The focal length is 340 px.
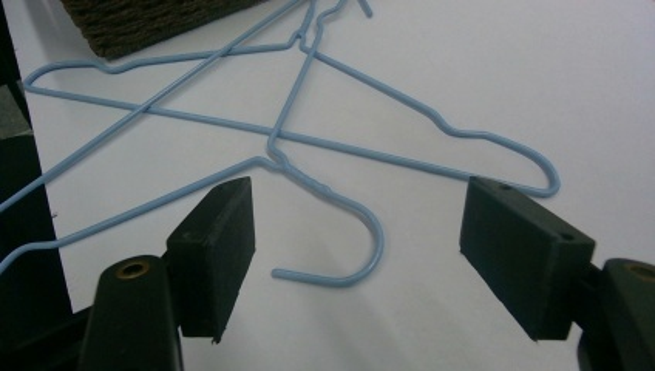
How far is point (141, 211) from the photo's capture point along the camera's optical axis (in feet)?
0.66

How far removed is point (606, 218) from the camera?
18.7 centimetres

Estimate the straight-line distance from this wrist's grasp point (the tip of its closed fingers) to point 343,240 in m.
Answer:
0.08

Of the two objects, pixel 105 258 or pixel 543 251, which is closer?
pixel 543 251

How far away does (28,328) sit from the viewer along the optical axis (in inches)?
6.73

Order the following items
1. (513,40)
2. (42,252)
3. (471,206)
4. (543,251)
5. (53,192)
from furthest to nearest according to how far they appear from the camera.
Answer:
(513,40) → (53,192) → (42,252) → (471,206) → (543,251)

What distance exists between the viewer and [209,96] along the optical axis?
0.25 meters

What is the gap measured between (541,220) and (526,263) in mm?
10

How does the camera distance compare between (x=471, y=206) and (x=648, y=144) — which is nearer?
(x=471, y=206)

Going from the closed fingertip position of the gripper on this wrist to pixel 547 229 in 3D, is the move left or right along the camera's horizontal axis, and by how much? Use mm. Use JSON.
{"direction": "right", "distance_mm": 38}

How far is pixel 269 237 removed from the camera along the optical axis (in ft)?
0.62

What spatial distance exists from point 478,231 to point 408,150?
13.1 centimetres

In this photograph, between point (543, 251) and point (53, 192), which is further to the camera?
point (53, 192)

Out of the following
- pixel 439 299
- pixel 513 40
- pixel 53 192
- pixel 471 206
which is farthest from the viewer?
pixel 513 40

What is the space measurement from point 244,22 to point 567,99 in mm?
268

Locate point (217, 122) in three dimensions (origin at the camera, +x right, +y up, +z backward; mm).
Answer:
(-77, 45, -237)

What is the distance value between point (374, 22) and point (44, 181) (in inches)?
10.92

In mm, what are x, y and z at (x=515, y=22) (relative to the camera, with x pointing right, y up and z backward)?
(164, 142, -288)

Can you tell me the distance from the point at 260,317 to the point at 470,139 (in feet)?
0.55

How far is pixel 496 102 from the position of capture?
0.780 feet

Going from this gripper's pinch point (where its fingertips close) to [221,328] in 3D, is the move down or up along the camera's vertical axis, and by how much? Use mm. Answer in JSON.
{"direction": "down", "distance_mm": 23}

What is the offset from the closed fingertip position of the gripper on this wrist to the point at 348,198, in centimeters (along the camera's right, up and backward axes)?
(0.4, 0.1, -8.7)

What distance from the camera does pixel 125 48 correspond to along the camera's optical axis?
0.903ft

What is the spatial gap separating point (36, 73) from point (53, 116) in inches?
2.17

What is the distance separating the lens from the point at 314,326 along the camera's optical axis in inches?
6.42

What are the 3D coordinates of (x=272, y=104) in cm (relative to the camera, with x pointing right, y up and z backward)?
(-3.9, 6.0, -24.7)

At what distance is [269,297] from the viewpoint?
0.563 ft
